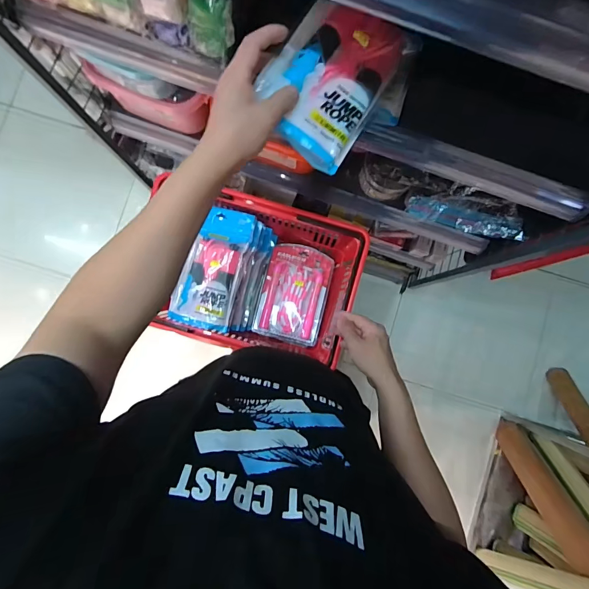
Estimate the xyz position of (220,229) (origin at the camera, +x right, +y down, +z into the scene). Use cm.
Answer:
(-16.0, -13.9, 79.4)

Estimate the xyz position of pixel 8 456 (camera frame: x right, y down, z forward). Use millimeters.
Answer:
(-176, 99, 227)

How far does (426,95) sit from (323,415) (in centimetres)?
78.5

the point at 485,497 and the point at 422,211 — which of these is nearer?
the point at 422,211

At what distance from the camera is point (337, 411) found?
400 mm

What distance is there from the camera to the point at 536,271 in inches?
55.07

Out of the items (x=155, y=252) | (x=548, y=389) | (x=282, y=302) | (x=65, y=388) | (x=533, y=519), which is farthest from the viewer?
(x=548, y=389)

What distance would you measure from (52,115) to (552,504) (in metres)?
2.401

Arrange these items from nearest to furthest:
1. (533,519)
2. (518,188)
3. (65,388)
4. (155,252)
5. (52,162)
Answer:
(65,388) → (155,252) → (518,188) → (533,519) → (52,162)

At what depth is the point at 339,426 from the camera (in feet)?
1.225

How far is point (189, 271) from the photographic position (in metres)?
0.805

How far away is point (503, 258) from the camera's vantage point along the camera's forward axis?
791 mm

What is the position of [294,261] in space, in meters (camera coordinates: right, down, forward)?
(0.001, -0.081, 0.915)

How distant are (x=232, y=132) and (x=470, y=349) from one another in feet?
4.539

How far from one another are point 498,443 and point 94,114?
5.589 ft

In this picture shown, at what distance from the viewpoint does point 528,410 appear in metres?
1.486

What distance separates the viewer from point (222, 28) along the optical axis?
18.49 inches

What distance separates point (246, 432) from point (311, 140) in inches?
13.27

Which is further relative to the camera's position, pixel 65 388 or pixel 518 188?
pixel 518 188

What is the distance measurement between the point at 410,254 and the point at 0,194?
1681mm

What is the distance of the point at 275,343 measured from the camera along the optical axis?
915 mm

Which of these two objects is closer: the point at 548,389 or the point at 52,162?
the point at 548,389

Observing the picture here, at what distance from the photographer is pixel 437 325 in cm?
146.2
